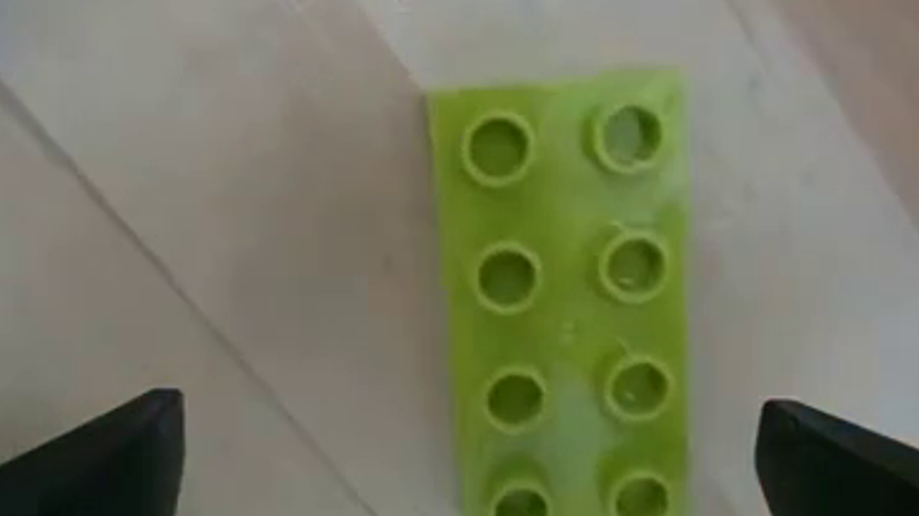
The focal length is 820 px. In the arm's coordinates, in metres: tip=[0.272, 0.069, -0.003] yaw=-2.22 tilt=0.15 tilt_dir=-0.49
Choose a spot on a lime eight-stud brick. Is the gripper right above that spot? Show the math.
Lime eight-stud brick: pixel (562, 304)
Where the gripper would land: (478, 426)
Gap right in the picture ~ 0.010 m
Gap up in the picture ~ 0.016 m
Picture right, in the arm's axes = (cos(yaw), sin(yaw)) = (cos(-2.22), sin(-2.22)) = (-0.605, -0.797)
Picture up, in the arm's axes = (-sin(yaw), cos(yaw)) = (0.797, -0.605)
Move = gap right * picture right + gap up * picture up = 0.010 * (-0.605, -0.797) + 0.016 * (0.797, -0.605) = (0.007, -0.018) m
New position = tip + move = (0.272, 0.069) + (0.007, -0.018) = (0.279, 0.051) m
Length of the move = sqrt(0.007**2 + (-0.018)**2) = 0.019 m
Lined up (within 0.02 m)? 0.019 < 0.02, so yes
